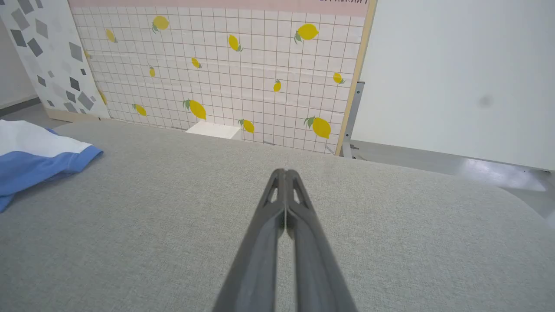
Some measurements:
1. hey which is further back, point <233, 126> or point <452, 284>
point <233, 126>
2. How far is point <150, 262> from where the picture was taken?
22.5 centimeters
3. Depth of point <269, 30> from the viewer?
78.5 centimeters
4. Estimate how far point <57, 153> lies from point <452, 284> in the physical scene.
56.4 centimeters
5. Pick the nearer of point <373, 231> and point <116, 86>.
point <373, 231>
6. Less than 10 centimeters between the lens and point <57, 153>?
no
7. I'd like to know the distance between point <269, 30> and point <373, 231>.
77.3 centimeters
